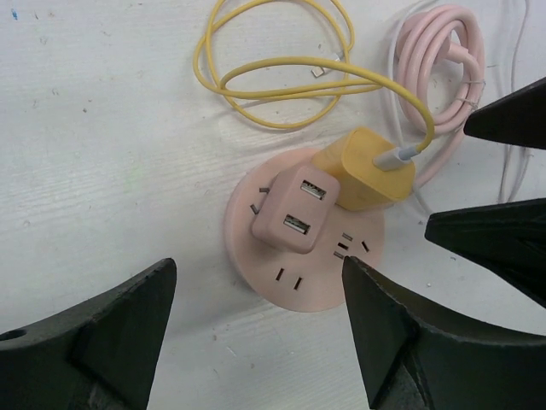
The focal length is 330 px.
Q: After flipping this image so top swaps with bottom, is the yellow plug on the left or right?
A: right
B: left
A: A: right
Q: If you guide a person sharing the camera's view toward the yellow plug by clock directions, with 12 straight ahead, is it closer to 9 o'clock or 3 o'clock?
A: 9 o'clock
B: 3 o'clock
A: B: 3 o'clock
